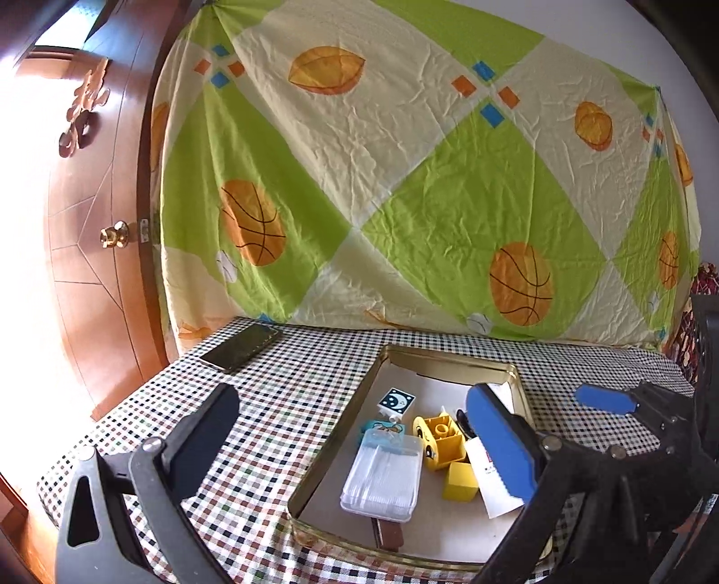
What is the depth value of the moon cube seen at (396, 401)?
(1) 6 cm
(2) 28 cm
(3) 13 cm
(4) 3 cm
-> 2
Could you work out the distance between the brown bar seen at (388, 535) and the moon cube seen at (396, 401)?
(1) 5 cm
(2) 15 cm
(3) 28 cm
(4) 8 cm
-> 2
How far into the scene is the gold metal tray seen at (442, 356), counting from the camera?
(1) 36 cm
(2) 21 cm
-> 1
how far away is the patterned sheet seen at (404, 180) from the black phone seen at (240, 346)
(1) 39 cm
(2) 62 cm
-> 1
Please tell me the depth of the black phone seen at (240, 346) as seen from the camera.
(1) 44 cm
(2) 96 cm
-> 1
Nearer to camera: the brown bar seen at (388, 535), or the point at (441, 345)?
(1) the point at (441, 345)
(2) the brown bar seen at (388, 535)
-> 2
Which is closer to where the photo was taken from, the point at (284, 233) or the patterned sheet seen at (404, 180)?
(1) the patterned sheet seen at (404, 180)
(2) the point at (284, 233)
-> 1
Please estimate how far the point at (484, 229) lies from the gold metal tray seen at (442, 356).
(1) 45 cm
(2) 23 cm
-> 2
